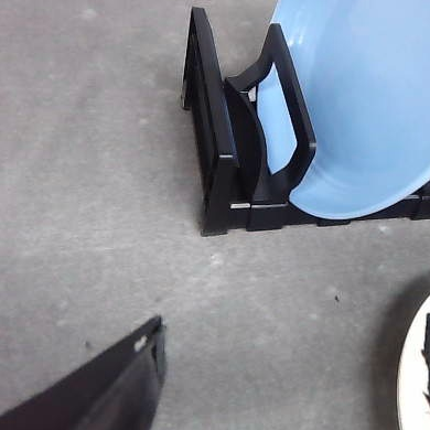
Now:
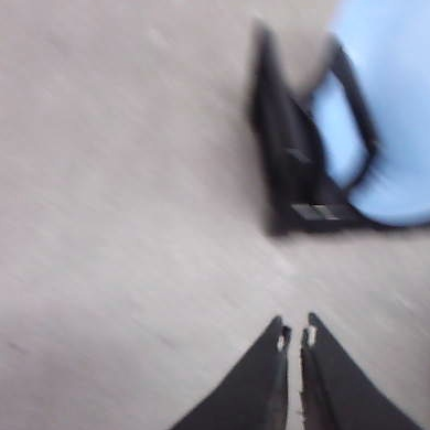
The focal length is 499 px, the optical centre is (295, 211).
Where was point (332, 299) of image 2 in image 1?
[266, 296]
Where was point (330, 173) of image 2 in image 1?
[267, 166]
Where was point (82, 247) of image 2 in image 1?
[1, 246]
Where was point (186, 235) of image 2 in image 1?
[115, 231]
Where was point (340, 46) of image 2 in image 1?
[277, 33]
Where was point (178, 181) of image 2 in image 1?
[108, 173]
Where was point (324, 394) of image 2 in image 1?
on the gripper
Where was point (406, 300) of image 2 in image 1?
[341, 295]
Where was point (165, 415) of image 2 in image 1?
hidden
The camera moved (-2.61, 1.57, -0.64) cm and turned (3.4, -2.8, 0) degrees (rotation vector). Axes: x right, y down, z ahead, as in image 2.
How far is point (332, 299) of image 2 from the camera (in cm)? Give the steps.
Match in image 1: (266, 296)
Lens distortion: small
With the camera's turn undone = (266, 296) rotated by (-3.4, 2.8, 0) degrees = (290, 327)
Parallax in x = 290 - 332 = -42 px
Pixels from centre = 290 - 295 = -5 px
Depth = (focal length * move right - pixels from centre * move ahead) / parallax = (499 * (-2.61) - (-5) * (-0.64)) / (-42) = (-1302.39 - 3.2) / (-42) = -1305.59 / (-42) = 31.1 cm
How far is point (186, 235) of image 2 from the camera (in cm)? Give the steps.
Match in image 1: (115, 231)
Lens distortion: small
With the camera's turn undone = (115, 231) rotated by (-3.4, 2.8, 0) degrees = (141, 260)
Parallax in x = 141 - 186 = -45 px
Pixels from centre = 141 - 295 = -154 px
Depth = (focal length * move right - pixels from centre * move ahead) / parallax = (499 * (-2.61) - (-154) * (-0.64)) / (-45) = (-1302.39 - 98.56) / (-45) = -1400.95 / (-45) = 31.1 cm
